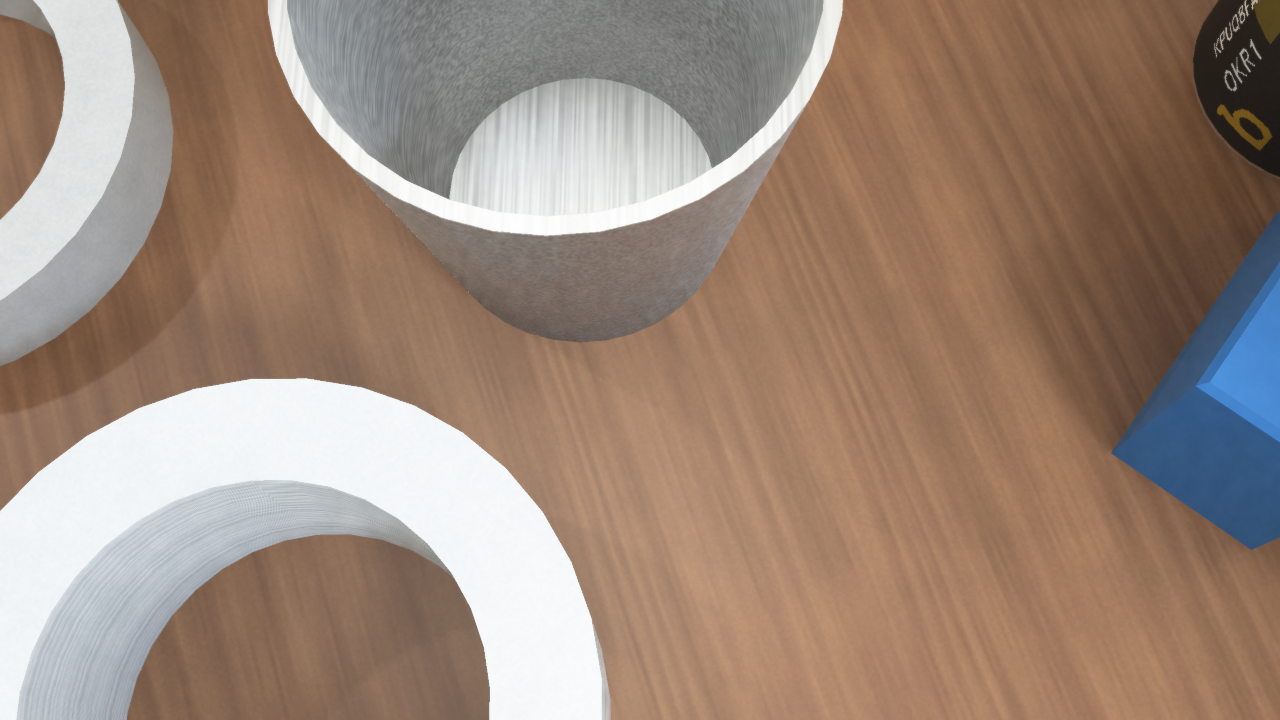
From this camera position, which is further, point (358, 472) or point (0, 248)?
point (0, 248)

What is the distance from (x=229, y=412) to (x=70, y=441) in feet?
0.223

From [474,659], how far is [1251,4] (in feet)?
0.656

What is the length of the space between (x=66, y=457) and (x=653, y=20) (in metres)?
0.140

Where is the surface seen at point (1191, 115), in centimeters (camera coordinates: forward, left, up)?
(30.7, -12.2, 5.4)

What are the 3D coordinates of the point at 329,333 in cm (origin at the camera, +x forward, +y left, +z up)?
(29.3, 6.5, 0.6)

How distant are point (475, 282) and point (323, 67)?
0.049 meters

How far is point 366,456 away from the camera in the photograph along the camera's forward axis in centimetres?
23.5

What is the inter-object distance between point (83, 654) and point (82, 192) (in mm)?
92

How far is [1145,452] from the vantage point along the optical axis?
27.1 centimetres

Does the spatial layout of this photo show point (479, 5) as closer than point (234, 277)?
Yes

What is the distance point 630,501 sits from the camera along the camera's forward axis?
281mm

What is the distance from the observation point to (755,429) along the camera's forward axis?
0.937ft

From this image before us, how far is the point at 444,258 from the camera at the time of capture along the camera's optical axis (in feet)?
0.811

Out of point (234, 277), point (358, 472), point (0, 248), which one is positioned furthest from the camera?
point (234, 277)

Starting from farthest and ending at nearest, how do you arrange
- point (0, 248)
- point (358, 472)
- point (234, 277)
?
point (234, 277) → point (0, 248) → point (358, 472)

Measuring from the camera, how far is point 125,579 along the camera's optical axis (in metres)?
0.246

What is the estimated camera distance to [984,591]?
0.275 metres

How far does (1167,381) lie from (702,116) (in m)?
0.109

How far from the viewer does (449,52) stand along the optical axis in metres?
0.280

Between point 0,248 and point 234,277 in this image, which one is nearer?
point 0,248

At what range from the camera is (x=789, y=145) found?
0.306 meters

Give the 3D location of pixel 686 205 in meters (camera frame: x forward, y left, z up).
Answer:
(0.206, -0.007, 0.023)
